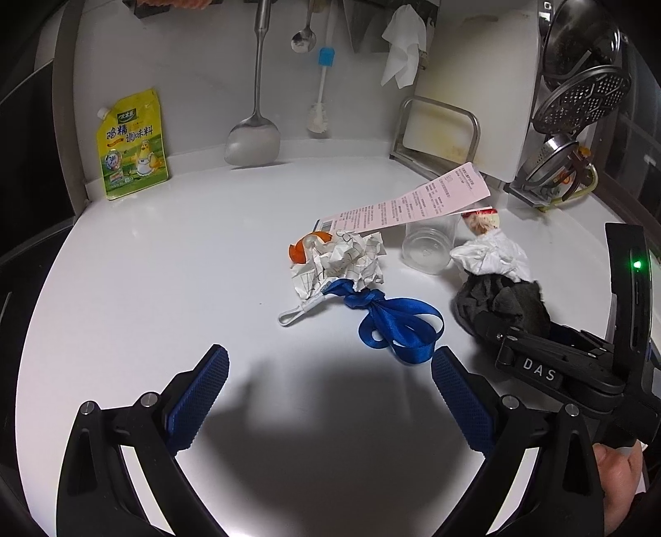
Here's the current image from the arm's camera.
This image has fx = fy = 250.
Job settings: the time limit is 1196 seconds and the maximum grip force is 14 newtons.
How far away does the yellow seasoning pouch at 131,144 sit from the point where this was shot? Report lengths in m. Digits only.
0.283

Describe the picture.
A gripper with two dark jaws faces a white counter holding a small pile of items, including crumpled paper, a blue ribbon, a pink receipt and a clear cup, with kitchen utensils hanging behind.

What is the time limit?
1196 seconds

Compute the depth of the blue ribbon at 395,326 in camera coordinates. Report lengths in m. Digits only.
0.169

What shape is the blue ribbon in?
It is tied in a looped bow.

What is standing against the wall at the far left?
A yellow and green seasoning pouch

